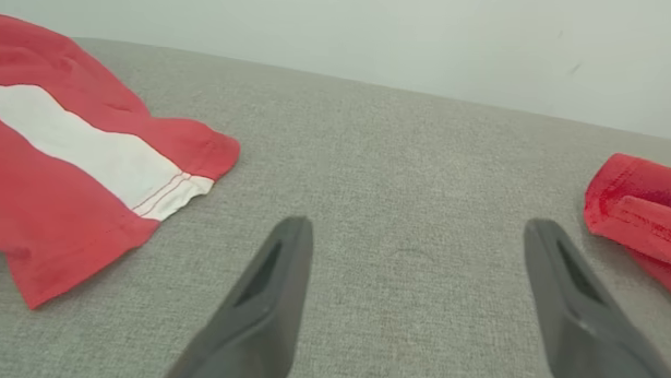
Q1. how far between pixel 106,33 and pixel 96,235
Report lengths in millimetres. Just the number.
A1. 498

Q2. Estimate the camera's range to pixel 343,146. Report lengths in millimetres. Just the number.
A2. 345

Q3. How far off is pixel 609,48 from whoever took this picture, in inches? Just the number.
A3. 23.9

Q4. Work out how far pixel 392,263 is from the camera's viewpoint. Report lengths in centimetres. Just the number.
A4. 25.4

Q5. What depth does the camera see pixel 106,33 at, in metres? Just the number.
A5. 0.661

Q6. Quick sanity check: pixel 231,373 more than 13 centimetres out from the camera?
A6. No.

